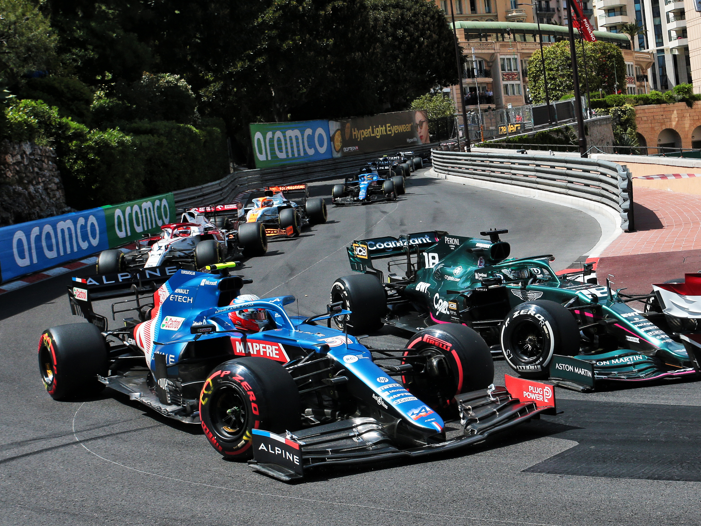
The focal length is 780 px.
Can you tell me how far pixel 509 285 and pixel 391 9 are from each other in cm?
6462

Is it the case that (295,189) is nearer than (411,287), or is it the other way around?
(411,287)

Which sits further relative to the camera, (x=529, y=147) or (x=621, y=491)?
(x=529, y=147)

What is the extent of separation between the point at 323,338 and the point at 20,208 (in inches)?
761

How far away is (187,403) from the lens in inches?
280

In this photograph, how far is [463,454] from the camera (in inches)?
229

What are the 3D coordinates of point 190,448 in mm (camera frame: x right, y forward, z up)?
(-1337, 6507, -1549)

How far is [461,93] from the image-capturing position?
2086 inches

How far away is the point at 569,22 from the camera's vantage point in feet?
91.6

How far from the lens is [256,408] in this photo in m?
5.89

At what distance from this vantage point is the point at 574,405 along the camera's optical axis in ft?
22.7

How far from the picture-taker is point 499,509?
4.67 metres

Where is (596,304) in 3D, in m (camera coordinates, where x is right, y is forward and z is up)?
(2.58, 8.14, -0.44)

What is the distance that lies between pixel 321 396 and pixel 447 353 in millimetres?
1183

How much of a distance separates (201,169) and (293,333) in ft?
98.3

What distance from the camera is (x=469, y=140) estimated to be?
4767 cm

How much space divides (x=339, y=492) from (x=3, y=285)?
13.4 meters

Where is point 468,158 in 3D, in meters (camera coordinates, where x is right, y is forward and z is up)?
(5.84, 38.50, 5.19)

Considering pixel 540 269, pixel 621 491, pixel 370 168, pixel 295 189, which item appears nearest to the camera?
pixel 621 491

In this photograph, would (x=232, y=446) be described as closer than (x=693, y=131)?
Yes

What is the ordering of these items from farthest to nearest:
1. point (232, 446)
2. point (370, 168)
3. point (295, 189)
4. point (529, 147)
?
1. point (529, 147)
2. point (370, 168)
3. point (295, 189)
4. point (232, 446)

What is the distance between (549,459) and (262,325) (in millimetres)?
3013

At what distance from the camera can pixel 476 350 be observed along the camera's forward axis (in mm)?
6897
